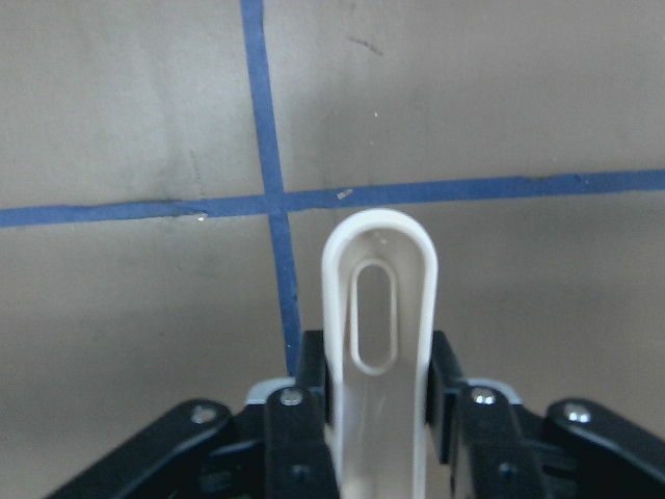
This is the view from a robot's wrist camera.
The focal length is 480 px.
Depth reading at the spot at pixel (633, 277)? Don't use digits.
Twenty-two centimetres

depth from camera for the spot at pixel (147, 210)
Don't use digits.
Twenty-five centimetres

Which lies at the greater depth: the spot at pixel (50, 367) or the spot at pixel (421, 217)?
The spot at pixel (50, 367)

Camera-to-spot at pixel (291, 360) range? Don't use digits.
Twenty-five centimetres

